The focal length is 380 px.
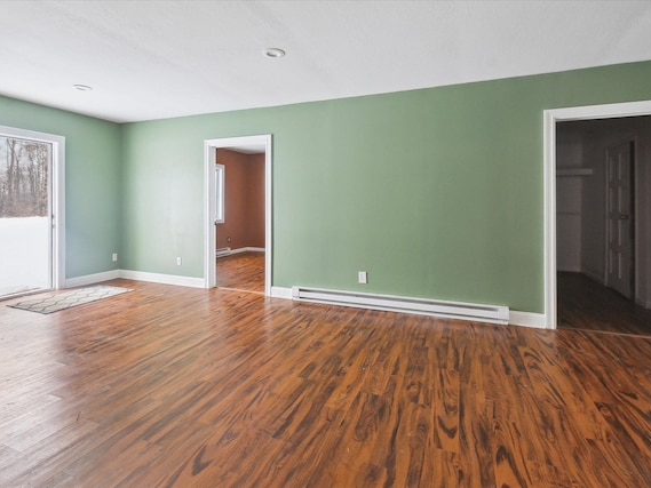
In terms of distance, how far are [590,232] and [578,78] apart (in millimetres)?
3766

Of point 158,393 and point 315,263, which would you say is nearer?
point 158,393

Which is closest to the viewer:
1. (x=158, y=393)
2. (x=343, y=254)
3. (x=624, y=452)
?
(x=624, y=452)

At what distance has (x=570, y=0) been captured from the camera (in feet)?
8.08

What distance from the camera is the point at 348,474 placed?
1657 mm

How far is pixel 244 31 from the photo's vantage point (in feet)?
9.23

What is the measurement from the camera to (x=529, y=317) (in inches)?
152

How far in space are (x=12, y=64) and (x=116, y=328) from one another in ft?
8.63

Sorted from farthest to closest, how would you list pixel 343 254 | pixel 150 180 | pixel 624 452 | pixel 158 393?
pixel 150 180, pixel 343 254, pixel 158 393, pixel 624 452

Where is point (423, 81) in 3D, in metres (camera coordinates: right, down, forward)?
(1.01, -1.67, 3.97)

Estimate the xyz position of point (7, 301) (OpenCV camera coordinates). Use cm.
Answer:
(-392, 71, 453)

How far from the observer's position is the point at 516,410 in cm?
222

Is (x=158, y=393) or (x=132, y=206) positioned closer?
(x=158, y=393)

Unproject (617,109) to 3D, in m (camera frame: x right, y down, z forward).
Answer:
(2.63, -1.22, 3.55)

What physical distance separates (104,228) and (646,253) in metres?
7.22

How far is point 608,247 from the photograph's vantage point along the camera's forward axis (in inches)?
228

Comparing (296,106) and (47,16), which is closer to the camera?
(47,16)

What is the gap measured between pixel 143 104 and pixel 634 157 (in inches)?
244

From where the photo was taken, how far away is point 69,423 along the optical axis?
1.98m

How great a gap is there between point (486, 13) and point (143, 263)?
5511 mm

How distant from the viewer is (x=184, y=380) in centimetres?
255

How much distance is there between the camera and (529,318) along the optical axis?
12.7 feet

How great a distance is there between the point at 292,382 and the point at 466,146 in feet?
9.78
